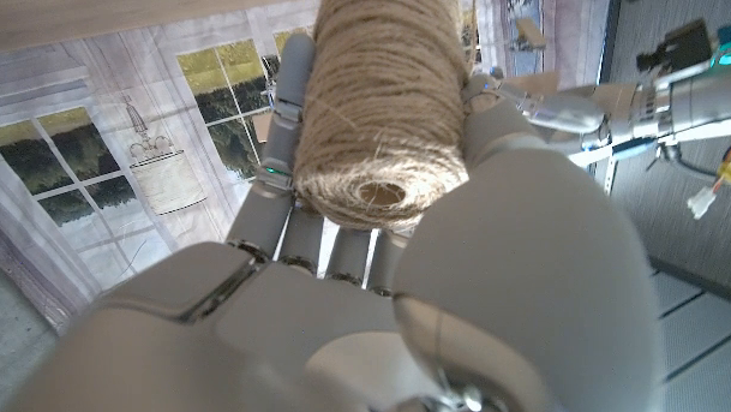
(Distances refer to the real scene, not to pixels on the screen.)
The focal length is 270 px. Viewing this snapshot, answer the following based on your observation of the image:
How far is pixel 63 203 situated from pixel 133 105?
0.249 metres

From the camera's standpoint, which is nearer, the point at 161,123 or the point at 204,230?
the point at 161,123

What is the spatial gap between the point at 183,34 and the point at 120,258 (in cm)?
48.5

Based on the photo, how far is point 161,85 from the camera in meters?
0.550

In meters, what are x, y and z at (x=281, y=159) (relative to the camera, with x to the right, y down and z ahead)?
(-0.033, -0.017, 0.107)

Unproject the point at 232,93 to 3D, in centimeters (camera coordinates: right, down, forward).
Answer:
(-28.8, -22.4, 58.7)

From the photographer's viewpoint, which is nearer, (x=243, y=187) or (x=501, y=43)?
(x=243, y=187)

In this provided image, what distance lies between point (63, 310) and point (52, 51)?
0.527m

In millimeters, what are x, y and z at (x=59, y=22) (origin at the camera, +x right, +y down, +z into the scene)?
(-463, -256, 417)

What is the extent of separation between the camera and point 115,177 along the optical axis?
0.574 meters

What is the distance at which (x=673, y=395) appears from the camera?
1.087 metres

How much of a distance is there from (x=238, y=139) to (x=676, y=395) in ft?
6.172

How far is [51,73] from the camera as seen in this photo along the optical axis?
19.73 inches

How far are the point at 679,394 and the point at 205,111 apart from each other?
1966mm

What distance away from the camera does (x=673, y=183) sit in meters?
1.487

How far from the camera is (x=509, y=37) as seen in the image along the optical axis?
741 millimetres

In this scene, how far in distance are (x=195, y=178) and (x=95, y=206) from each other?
8.08 inches

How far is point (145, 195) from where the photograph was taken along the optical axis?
59.7 centimetres

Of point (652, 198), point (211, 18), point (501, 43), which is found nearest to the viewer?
point (211, 18)

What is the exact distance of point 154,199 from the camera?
60.4 centimetres

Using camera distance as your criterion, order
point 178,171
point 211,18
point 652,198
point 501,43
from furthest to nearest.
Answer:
1. point 652,198
2. point 501,43
3. point 178,171
4. point 211,18

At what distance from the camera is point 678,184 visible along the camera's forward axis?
4.835 ft

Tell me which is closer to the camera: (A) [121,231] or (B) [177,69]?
(B) [177,69]
